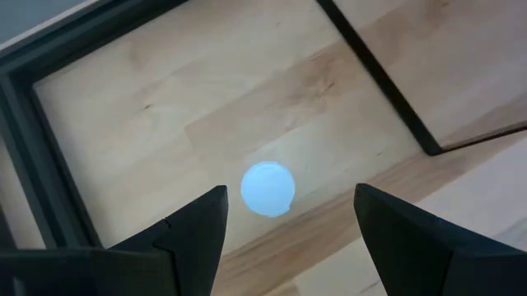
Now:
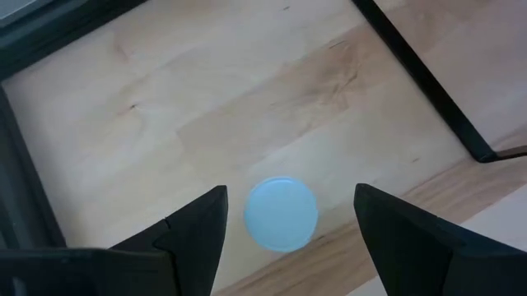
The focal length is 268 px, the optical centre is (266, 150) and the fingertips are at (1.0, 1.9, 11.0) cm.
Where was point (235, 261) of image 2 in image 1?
[232, 234]
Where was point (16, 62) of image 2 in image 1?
[47, 67]
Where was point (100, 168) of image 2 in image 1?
[120, 159]
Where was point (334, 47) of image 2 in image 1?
[316, 59]
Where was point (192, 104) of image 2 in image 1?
[197, 105]
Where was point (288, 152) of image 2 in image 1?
[276, 145]
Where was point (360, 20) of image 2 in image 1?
[337, 37]
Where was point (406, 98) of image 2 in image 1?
[373, 103]
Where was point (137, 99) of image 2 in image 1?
[151, 100]
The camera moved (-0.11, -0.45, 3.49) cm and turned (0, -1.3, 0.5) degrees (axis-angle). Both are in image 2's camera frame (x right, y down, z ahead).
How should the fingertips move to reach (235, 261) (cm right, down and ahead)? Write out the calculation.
In image 1: (232, 234)
Lens distortion: small
With the camera's turn undone = (232, 234) rotated by (0, 1.3, -0.5) degrees = (239, 234)
Shift in y = 234 - 261 = -27 px
Pixels from centre = 234 - 150 = 84 px
Depth = (focal length * move down - pixels from centre * move ahead) / shift = (268 * (-0.45) - 84 * 3.49) / (-27) = (-120.6 - 293.16) / (-27) = -413.76 / (-27) = 15.3 cm
Right of the camera = (x - centre x) * depth / focal length = (235 - 266) * 15.3 / 268 = -1.8 cm
Down from the camera = (y - centre y) * depth / focal length = (261 - 150) * 15.3 / 268 = 6.3 cm
From the fingertips = (right, down, depth) - fingertips = (-1.8, 6.3, 15.3) - (1.0, 1.9, 11.0) = (-2.8, 4.4, 4.3) cm
Would the fingertips close on that exact spot? no
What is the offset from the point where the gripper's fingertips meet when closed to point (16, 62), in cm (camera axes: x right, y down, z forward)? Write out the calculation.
In image 1: (47, 67)
Lens distortion: small
With the camera's turn undone = (47, 67) rotated by (0, 1.3, -0.5) degrees = (56, 70)
Shift in x = 56 - 16 = 40 px
Pixels from centre = 56 - 266 = -210 px
Depth = (focal length * move right - pixels from centre * move ahead) / shift = (268 * (-0.11) - (-210) * 3.49) / 40 = (-29.48 - (-732.9)) / 40 = 703.42 / 40 = 17.6 cm
Right of the camera ≈ -16.6 cm
Down from the camera ≈ -5.8 cm
From the fingertips = (right, down, depth) - fingertips = (-16.6, -5.8, 17.6) - (1.0, 1.9, 11.0) = (-17.6, -7.7, 6.6) cm
Would the fingertips close on that exact spot? no
